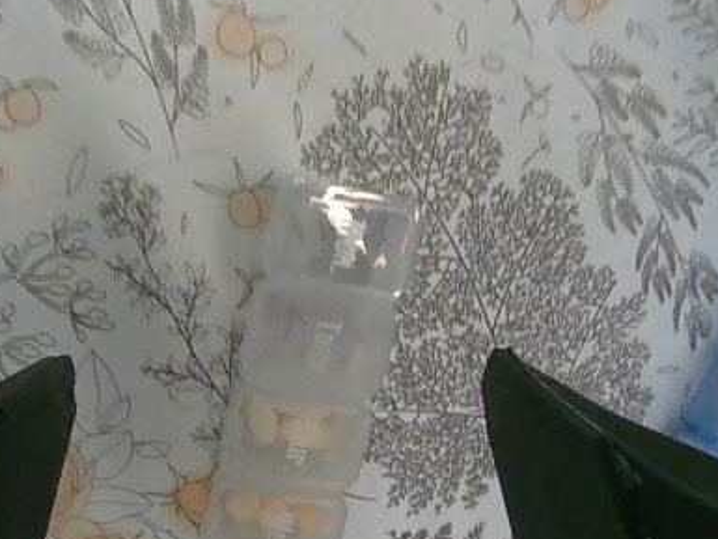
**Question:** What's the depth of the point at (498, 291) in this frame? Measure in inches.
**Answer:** 9.2

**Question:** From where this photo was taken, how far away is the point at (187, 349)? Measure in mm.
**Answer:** 212

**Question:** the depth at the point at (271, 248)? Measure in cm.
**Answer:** 21.2

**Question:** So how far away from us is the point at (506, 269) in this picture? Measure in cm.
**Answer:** 23.3

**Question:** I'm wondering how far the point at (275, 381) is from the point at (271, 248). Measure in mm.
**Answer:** 41

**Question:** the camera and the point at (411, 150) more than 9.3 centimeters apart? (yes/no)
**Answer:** yes

